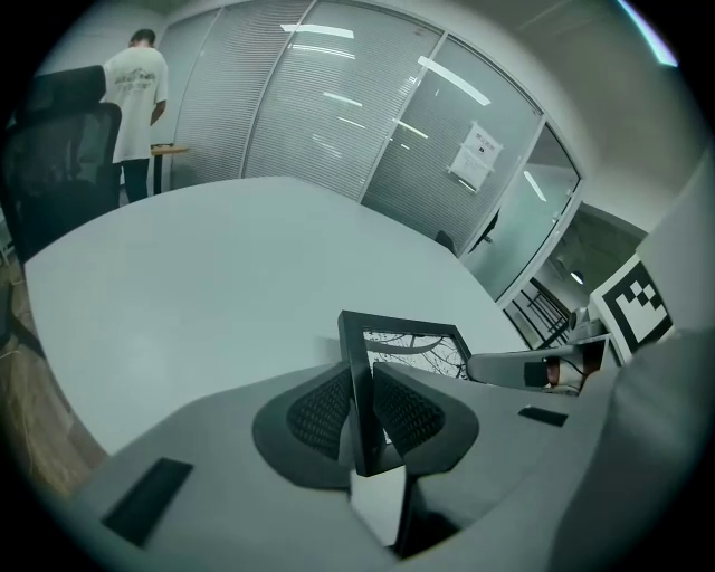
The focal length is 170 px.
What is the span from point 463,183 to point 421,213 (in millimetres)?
464

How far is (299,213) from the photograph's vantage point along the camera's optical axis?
40.3 centimetres

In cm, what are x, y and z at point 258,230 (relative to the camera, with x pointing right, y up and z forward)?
(-17.6, 8.8, 26.3)

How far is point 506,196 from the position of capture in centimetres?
121.3

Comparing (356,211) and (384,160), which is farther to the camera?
(384,160)

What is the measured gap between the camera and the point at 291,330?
0.16 meters

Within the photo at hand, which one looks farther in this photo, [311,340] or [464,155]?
[464,155]

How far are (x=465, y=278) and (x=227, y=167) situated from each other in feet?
6.88

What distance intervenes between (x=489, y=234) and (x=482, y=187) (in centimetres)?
140.1

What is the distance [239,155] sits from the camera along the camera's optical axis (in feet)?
3.75

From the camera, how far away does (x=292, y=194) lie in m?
0.52

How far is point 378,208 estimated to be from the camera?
4.623 feet

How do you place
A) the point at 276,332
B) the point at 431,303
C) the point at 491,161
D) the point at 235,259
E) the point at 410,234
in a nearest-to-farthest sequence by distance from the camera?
the point at 276,332 → the point at 235,259 → the point at 431,303 → the point at 410,234 → the point at 491,161

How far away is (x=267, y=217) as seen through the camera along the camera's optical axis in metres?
0.32

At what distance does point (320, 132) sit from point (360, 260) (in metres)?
1.41

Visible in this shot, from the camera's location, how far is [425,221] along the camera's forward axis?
1.45m

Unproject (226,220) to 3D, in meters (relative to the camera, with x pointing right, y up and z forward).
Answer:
(-0.235, 0.107, 0.243)

